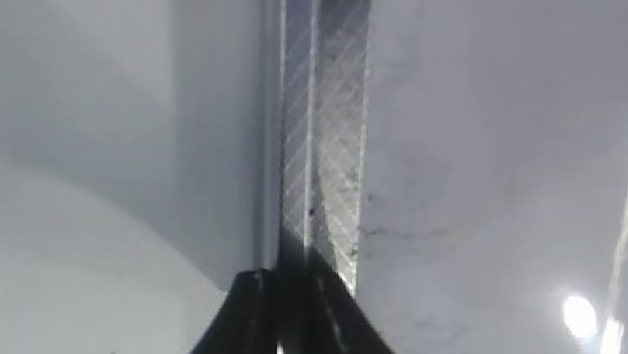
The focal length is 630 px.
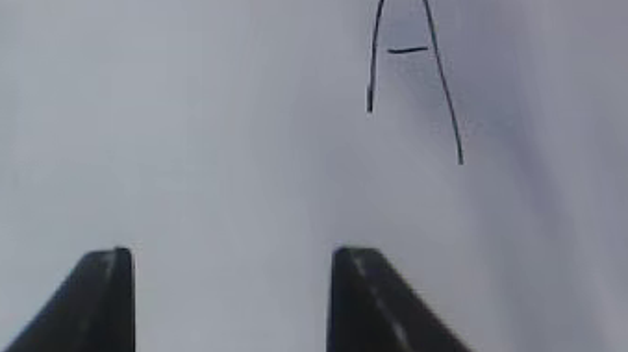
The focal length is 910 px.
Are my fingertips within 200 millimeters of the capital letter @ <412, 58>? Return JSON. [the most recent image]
{"answer": false}

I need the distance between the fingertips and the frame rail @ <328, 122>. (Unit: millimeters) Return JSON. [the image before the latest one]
{"answer_mm": 42}

